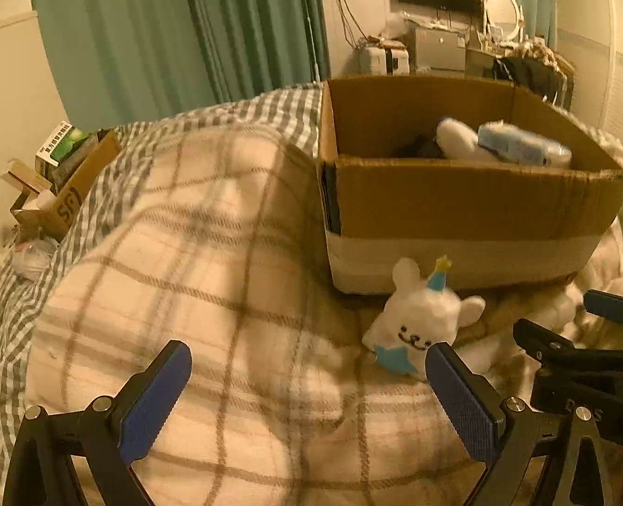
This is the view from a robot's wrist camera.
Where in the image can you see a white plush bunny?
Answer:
(419, 320)
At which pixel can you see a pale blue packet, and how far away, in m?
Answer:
(523, 144), 0.157 metres
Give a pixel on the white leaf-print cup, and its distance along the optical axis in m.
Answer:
not in this picture
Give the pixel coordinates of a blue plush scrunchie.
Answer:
not in frame
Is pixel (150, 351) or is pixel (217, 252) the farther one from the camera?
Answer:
pixel (217, 252)
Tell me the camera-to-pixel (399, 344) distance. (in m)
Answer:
roughly 0.145 metres
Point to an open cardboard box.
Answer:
(471, 205)
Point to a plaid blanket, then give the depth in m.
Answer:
(208, 243), 0.187 metres
